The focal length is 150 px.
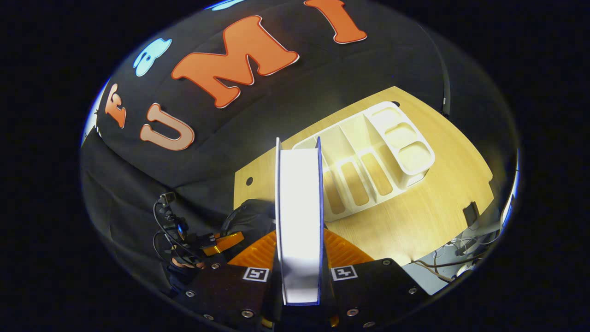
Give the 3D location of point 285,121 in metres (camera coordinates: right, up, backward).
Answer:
(-0.048, 0.250, -0.636)

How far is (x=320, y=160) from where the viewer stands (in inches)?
4.81

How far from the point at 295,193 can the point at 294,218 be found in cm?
2.3

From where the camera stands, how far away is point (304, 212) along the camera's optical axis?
0.11 metres

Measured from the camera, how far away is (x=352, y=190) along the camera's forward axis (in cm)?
46.0

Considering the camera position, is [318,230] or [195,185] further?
[195,185]

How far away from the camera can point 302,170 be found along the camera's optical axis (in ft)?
0.40

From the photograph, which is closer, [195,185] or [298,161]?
[298,161]

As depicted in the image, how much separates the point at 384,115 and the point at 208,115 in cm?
61.4

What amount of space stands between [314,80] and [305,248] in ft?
1.87

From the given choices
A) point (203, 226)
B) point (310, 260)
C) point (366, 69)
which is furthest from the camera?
point (203, 226)

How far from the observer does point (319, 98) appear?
0.54 meters

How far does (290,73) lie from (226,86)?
223 mm

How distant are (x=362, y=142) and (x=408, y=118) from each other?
195 mm

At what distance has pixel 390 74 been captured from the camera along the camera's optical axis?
427mm

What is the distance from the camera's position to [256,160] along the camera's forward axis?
84.0 cm

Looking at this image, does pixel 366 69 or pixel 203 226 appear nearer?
pixel 366 69

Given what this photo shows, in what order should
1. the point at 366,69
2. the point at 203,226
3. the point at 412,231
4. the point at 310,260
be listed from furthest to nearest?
1. the point at 203,226
2. the point at 366,69
3. the point at 412,231
4. the point at 310,260

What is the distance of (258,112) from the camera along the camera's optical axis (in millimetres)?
546

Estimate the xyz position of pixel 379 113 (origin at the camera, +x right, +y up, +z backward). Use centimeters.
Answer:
(23.0, 17.7, -33.3)

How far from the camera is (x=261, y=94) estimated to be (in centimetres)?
46.3

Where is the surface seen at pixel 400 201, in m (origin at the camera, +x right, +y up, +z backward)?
(0.310, -0.104, -0.351)

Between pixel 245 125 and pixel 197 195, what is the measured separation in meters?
0.76
